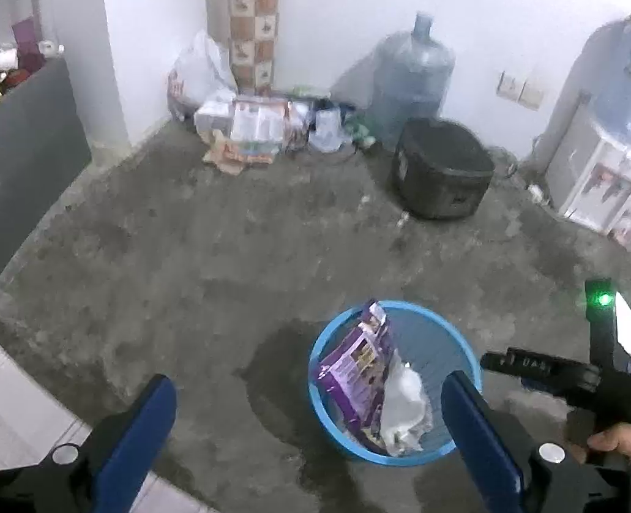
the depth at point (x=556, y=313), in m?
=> It's roughly 0.856 metres from the lens.
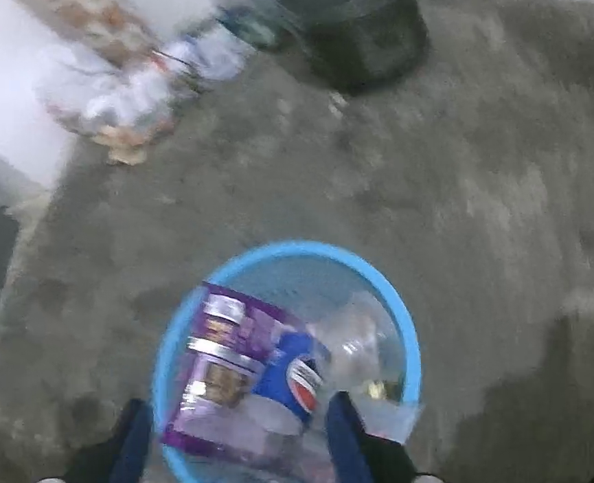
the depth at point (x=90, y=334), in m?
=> It's roughly 0.767 metres from the lens.
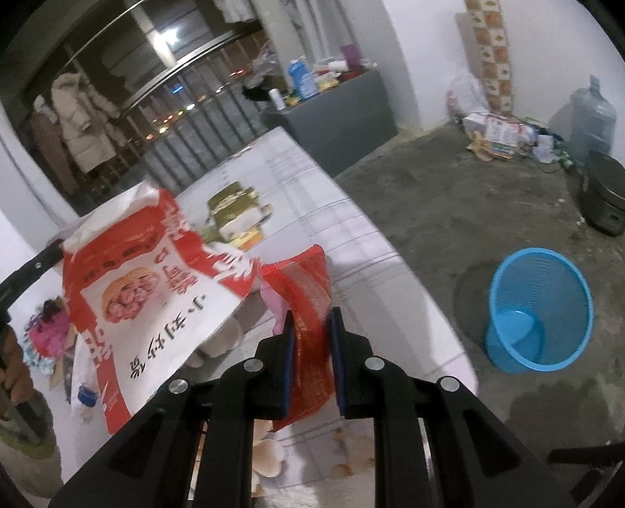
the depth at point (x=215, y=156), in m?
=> It's roughly 2.178 metres from the lens.
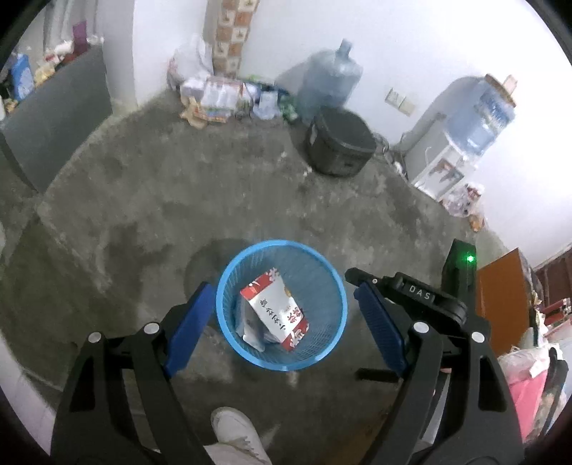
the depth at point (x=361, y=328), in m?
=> It's roughly 0.620 metres from the lens.
